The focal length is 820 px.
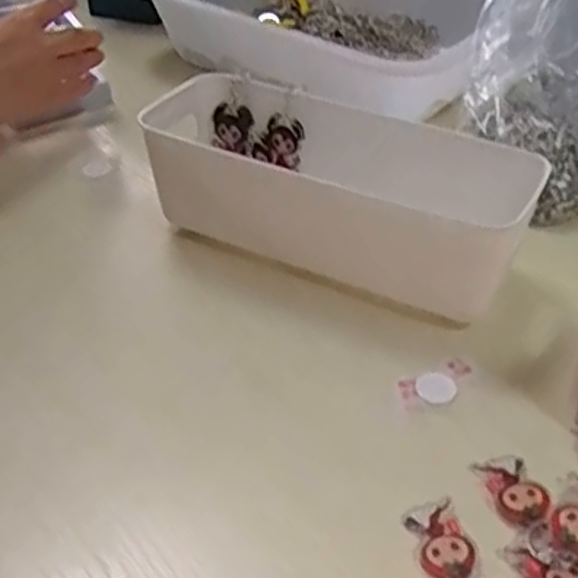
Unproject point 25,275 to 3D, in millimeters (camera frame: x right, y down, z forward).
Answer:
(-187, -10, 590)

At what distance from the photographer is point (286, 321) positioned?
541 mm

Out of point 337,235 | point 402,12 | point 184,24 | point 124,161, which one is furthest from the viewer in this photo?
point 402,12

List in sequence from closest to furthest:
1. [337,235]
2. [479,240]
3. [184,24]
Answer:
[479,240] < [337,235] < [184,24]

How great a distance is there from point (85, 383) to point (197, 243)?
12.0 centimetres

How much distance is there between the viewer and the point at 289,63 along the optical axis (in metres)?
0.624

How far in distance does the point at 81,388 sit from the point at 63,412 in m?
0.019

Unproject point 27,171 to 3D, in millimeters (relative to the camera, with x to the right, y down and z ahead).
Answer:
(-205, -92, 647)

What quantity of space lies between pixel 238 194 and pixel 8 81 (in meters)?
0.206

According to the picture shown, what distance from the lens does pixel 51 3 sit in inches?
24.63

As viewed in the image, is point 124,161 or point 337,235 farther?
point 124,161

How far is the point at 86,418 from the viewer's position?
1.786ft

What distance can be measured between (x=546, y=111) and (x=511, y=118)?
0.131 ft

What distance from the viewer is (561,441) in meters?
0.431

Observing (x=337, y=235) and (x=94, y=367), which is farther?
(x=94, y=367)

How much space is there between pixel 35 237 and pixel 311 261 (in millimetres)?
209

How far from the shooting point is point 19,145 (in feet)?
2.165

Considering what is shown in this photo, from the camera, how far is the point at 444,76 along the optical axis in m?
0.607

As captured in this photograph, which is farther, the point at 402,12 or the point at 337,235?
the point at 402,12

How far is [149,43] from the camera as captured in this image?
0.787m

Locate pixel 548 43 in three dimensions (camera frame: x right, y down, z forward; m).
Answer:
(0.190, -0.180, 0.587)

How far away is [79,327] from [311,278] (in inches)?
6.67

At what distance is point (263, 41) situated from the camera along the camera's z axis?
0.634m
